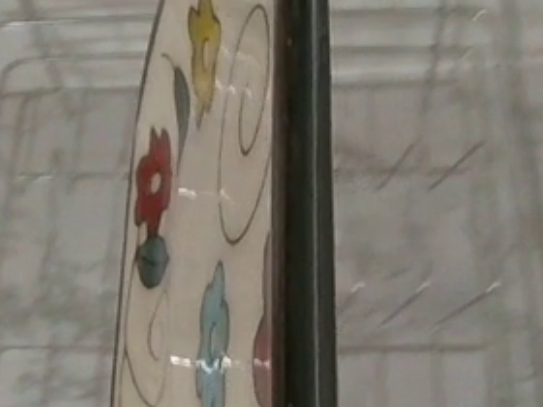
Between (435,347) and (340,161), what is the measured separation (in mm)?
133

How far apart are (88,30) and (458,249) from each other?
25.7cm

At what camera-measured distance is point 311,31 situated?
0.288 ft

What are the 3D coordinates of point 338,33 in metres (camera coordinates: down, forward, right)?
(-0.103, 0.471, 0.041)

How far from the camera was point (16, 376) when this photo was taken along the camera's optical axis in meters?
0.44

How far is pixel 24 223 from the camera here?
1.584 feet

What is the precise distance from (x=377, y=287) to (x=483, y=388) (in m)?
0.08

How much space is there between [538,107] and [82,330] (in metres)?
0.32

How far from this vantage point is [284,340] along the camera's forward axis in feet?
0.25

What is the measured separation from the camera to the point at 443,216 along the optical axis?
1.525 feet

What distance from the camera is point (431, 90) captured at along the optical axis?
0.50m

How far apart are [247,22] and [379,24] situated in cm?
32.3

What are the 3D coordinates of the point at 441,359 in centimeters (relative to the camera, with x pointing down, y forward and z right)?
(8.9, 42.6, 9.6)

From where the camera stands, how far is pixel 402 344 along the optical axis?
432mm

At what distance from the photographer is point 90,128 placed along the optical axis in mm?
504

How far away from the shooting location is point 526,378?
1.369 feet

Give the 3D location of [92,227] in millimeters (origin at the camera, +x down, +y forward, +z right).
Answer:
(16, 478, -111)
